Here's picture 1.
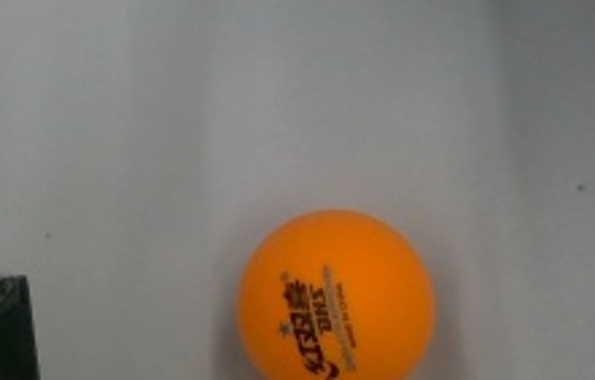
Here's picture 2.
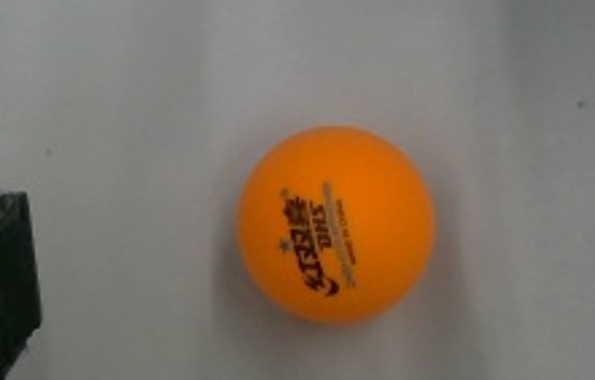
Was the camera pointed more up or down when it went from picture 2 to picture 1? up
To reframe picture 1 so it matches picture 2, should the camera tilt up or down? down
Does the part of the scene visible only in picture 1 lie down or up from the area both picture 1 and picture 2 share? up
